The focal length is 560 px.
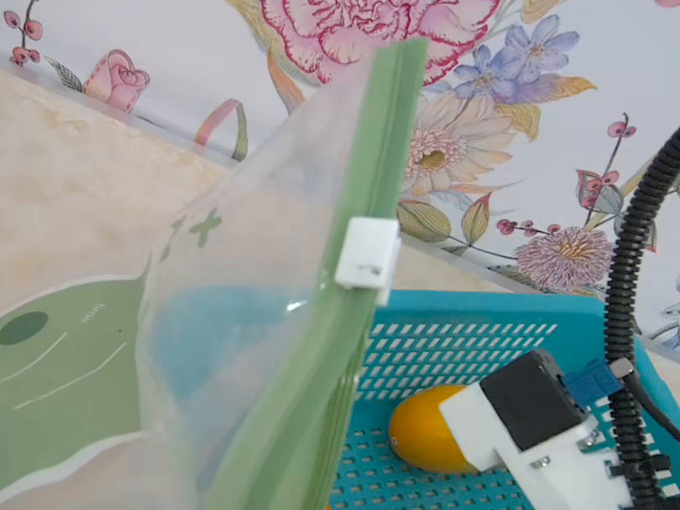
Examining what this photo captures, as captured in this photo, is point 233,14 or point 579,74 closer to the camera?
point 233,14

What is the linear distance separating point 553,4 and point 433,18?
0.246ft

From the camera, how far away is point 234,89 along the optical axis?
0.483 metres

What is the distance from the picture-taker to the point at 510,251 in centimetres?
60.6

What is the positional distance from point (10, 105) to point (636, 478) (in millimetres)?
450

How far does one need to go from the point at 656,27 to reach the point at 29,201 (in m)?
0.443

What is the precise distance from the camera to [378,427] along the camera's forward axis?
41.5cm

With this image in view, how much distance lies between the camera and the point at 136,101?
0.490 m

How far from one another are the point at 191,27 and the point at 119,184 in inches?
5.00

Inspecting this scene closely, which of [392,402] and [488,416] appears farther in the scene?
[392,402]

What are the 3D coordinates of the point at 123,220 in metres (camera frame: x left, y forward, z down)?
(0.165, 0.409, -0.025)

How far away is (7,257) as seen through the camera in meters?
0.346

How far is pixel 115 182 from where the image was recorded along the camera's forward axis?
0.425m

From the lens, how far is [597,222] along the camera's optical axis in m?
0.574

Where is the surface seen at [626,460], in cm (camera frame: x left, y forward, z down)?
(-8.9, 20.0, 6.3)

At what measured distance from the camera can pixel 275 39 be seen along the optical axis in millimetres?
451

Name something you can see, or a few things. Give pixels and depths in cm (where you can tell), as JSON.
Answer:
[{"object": "blue basket", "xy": [445, 343], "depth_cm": 39.8}, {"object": "white slider", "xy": [367, 254]}]

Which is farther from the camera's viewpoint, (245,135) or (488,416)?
(245,135)
